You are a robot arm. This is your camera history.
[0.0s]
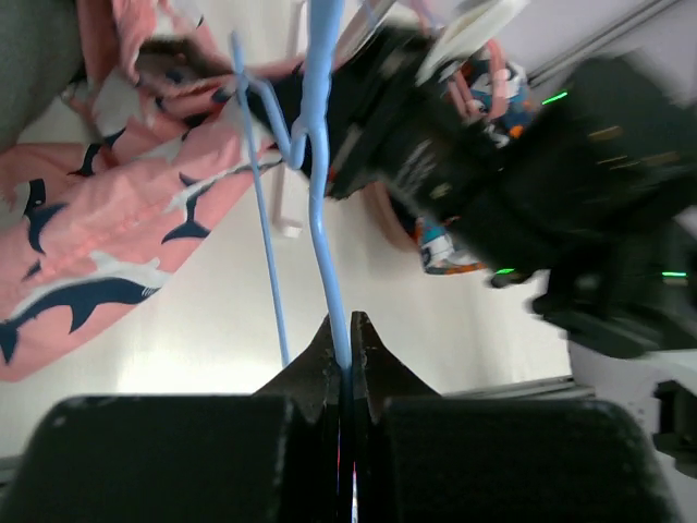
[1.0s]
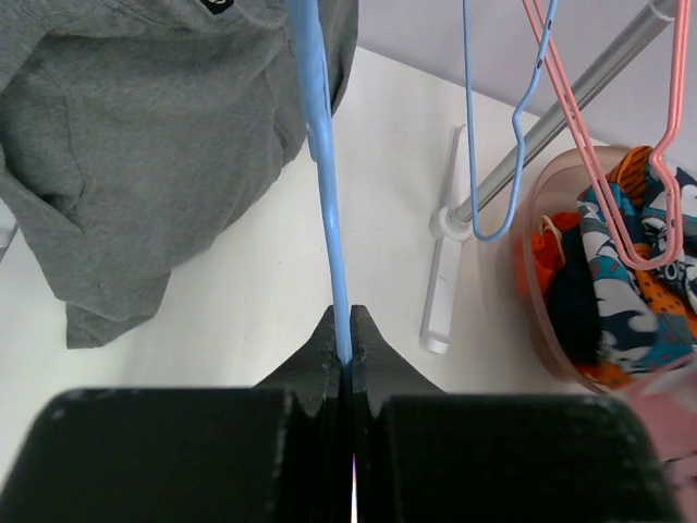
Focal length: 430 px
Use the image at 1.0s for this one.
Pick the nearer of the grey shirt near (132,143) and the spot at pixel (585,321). The grey shirt near (132,143)
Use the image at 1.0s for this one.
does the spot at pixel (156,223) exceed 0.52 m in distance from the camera Nope
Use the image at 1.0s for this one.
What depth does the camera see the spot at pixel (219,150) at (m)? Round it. 0.39 m
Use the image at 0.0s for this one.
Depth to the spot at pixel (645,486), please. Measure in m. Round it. 0.03 m
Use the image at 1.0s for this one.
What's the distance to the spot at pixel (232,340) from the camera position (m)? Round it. 0.45 m
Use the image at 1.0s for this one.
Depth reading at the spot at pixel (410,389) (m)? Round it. 0.08 m
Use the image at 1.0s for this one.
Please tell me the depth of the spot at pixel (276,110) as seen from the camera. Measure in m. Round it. 0.45 m
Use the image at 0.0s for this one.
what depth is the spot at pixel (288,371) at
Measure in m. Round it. 0.09 m
